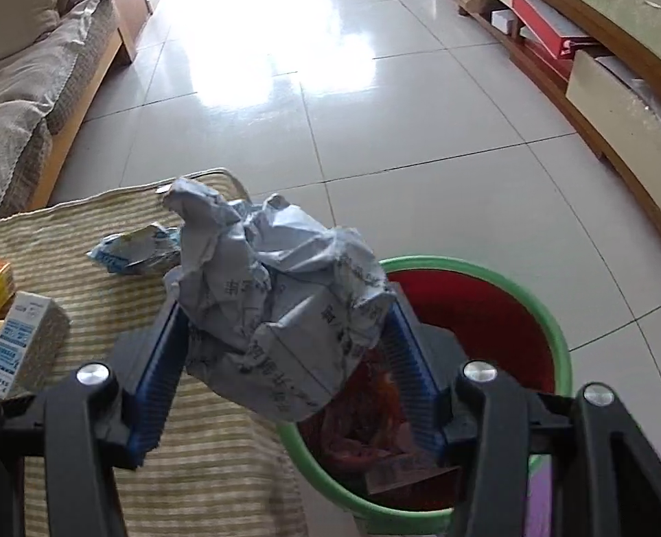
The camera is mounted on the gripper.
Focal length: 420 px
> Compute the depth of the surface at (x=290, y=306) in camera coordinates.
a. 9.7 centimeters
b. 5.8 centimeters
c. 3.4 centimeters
a
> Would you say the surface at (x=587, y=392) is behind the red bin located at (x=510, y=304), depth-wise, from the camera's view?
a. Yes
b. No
b
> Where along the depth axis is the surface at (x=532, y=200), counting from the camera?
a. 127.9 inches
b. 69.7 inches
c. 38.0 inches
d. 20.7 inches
c
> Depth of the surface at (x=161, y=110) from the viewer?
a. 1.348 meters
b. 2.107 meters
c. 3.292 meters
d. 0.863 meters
a
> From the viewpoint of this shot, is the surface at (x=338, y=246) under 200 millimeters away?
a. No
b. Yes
b
